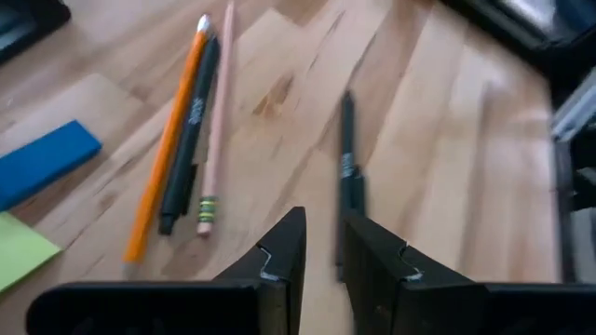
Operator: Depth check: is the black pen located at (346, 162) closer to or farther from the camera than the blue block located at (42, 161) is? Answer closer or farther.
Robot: Farther
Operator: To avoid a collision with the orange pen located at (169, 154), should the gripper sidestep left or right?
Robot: Right
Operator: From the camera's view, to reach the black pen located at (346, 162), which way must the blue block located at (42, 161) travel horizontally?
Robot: Right
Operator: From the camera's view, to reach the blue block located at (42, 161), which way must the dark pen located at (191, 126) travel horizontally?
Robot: Left
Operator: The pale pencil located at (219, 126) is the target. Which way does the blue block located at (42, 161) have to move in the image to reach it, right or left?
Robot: Right
